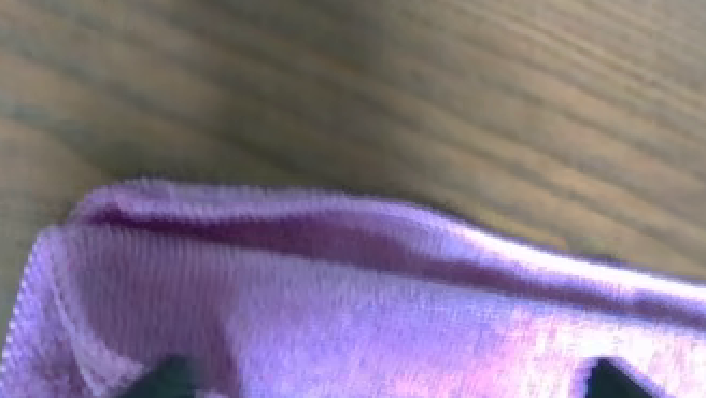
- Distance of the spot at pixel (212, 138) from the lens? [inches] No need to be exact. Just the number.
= 7
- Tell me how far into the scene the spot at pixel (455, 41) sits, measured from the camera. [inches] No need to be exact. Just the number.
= 9
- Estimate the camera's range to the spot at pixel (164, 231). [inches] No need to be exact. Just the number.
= 7
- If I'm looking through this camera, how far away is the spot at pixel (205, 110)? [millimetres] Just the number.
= 182
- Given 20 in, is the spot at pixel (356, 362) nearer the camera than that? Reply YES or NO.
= YES
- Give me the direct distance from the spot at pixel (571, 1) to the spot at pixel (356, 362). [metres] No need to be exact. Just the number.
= 0.15
